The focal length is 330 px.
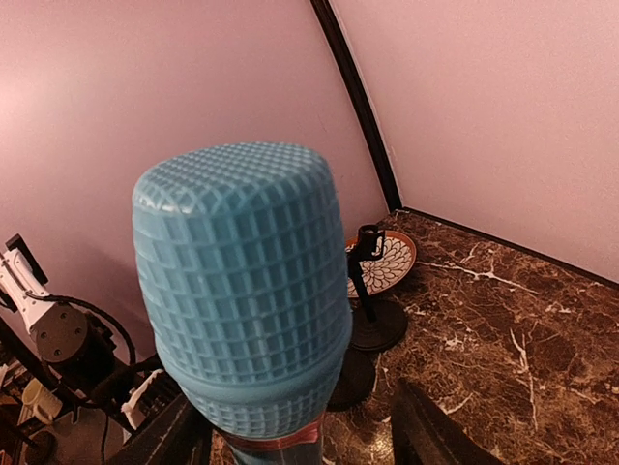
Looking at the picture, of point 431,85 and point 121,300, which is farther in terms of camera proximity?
point 121,300

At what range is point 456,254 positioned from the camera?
618 millimetres

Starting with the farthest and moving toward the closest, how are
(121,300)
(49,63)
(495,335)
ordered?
(121,300) > (49,63) > (495,335)

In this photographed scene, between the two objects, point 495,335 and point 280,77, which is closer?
point 495,335

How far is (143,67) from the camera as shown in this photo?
21.65 inches

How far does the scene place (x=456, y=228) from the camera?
69.5 centimetres

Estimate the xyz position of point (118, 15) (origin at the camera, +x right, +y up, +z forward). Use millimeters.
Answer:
(-362, 431, 492)

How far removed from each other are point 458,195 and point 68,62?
0.858 meters

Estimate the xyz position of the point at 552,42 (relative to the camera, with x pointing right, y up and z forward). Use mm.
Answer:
(348, 264, 312)

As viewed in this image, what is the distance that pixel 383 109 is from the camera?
2.427 ft

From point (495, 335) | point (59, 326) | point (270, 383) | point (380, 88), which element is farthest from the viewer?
point (380, 88)

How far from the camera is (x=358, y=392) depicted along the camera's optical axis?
1.435ft

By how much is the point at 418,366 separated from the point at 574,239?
0.353 m

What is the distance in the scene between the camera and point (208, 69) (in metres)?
0.609

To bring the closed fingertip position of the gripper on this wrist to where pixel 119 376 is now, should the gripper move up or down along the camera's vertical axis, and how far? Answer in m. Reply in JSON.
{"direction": "down", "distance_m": 0.079}

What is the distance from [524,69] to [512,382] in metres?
0.450

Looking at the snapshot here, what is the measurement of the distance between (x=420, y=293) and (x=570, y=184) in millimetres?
330

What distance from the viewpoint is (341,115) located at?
2.543ft

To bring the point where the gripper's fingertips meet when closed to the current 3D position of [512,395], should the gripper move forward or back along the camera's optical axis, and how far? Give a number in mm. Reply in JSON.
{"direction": "forward", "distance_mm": 244}

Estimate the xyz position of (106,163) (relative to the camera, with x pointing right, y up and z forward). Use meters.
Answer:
(-0.384, 0.139, 0.571)

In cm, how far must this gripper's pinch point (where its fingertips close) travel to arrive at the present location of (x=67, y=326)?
25.3

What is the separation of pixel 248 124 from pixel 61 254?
1.602 ft

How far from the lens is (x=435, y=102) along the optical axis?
0.582 metres

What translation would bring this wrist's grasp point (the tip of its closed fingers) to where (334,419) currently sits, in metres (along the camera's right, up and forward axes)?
(0.048, -0.218, 0.335)

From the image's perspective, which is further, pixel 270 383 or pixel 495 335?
pixel 495 335

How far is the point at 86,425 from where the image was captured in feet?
1.857
